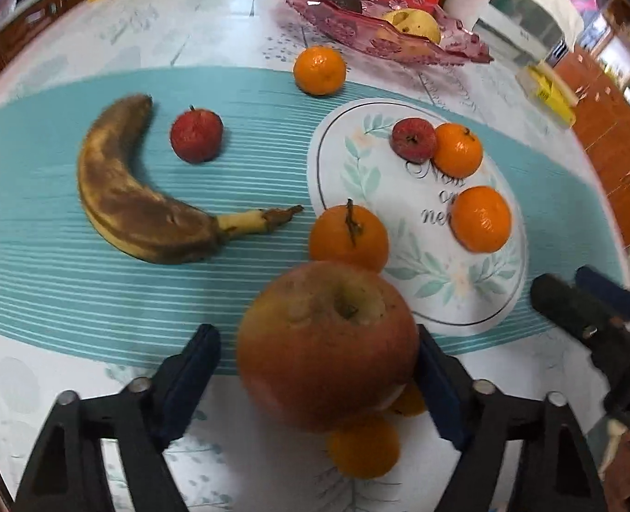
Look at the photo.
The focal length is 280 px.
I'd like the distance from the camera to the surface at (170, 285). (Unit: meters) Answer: ~0.13 meters.
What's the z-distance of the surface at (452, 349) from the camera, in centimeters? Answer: ~15 centimeters.
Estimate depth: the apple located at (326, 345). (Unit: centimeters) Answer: ~8 centimeters.
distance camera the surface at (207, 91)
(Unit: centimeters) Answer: ~18 centimeters.
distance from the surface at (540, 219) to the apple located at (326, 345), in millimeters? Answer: ~283 millimeters.
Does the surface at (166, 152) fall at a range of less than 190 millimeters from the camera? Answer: Yes.
